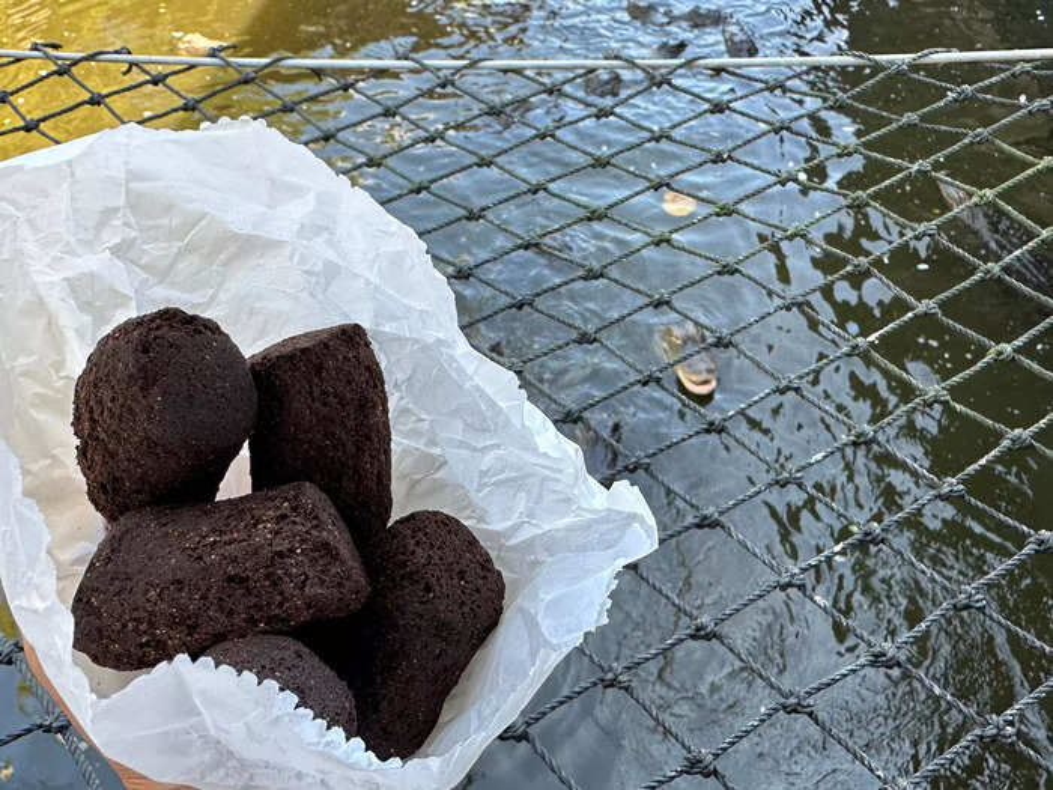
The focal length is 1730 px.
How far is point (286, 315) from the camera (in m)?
0.425
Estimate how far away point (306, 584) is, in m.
0.364
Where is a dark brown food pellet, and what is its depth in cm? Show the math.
Location: (214, 577)
Edges: (75, 610), (352, 543)
Size in the image = √((352 − 75)² + (610 − 543)²) = 285 px
True size ≈ 6.0 cm
Depth = focal length × true size ÷ size in the image = 1730 × 6.0 ÷ 285 = 36.4 cm
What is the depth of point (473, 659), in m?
0.383
